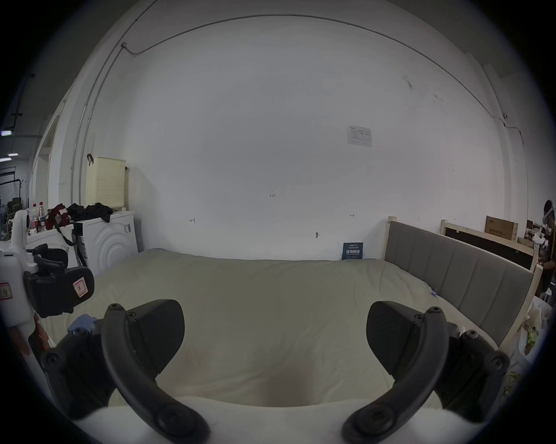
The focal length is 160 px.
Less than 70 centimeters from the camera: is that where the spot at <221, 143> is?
no

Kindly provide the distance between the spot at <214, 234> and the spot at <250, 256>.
32.6 centimeters

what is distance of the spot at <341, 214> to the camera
116.9 centimeters

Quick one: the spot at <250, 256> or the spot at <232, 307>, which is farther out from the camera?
the spot at <250, 256>

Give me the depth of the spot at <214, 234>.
120.4 centimeters

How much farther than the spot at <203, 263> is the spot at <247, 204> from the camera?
16.7 centimeters

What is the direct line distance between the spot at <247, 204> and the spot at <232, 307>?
74.4 centimeters

